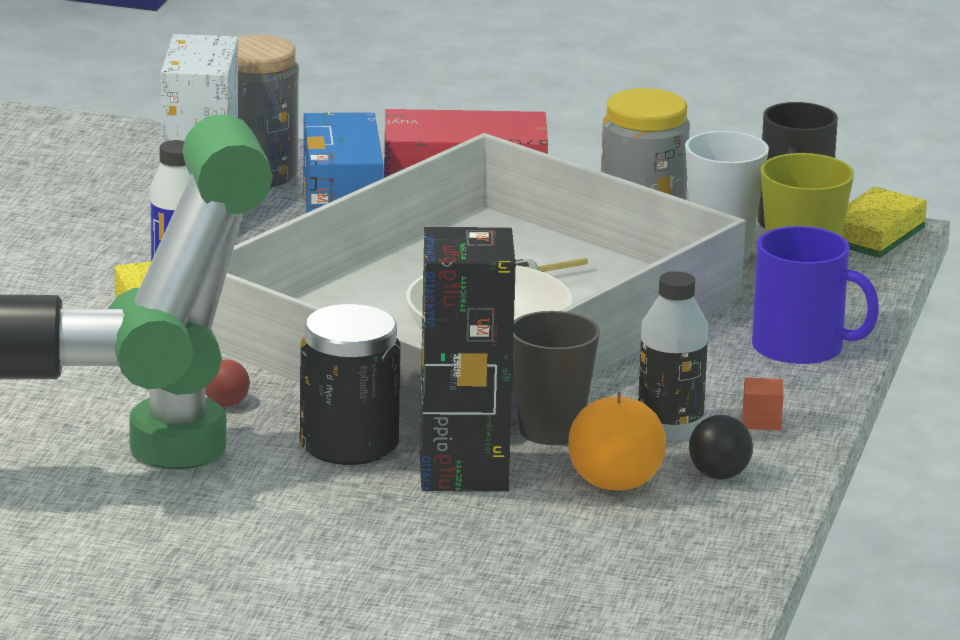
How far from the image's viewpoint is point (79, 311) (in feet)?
11.27

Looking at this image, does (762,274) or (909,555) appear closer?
(762,274)

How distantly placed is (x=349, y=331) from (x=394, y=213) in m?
0.42

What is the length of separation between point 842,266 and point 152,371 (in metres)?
0.65

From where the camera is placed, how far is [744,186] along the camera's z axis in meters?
3.89

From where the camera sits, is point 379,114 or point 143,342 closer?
point 143,342

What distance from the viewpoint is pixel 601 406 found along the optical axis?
348.9cm

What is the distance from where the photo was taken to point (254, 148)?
134.90 inches

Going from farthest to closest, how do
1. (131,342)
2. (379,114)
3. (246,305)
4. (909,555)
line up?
1. (379,114)
2. (909,555)
3. (246,305)
4. (131,342)

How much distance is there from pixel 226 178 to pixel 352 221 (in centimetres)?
44.8

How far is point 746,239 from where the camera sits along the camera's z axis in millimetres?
3922

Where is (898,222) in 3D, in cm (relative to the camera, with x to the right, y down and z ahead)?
(38.6, -9.0, 395.8)

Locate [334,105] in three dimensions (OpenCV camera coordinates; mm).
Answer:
(-205, -303, 6062)

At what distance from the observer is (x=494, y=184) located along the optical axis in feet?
13.14

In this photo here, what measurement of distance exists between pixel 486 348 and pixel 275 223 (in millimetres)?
581

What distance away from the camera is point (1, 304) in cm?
342.1

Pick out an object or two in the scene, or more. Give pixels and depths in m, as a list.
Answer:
- ball [720,447]: 3.502 m
- jar [647,139]: 3.965 m

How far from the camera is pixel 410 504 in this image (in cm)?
347.9
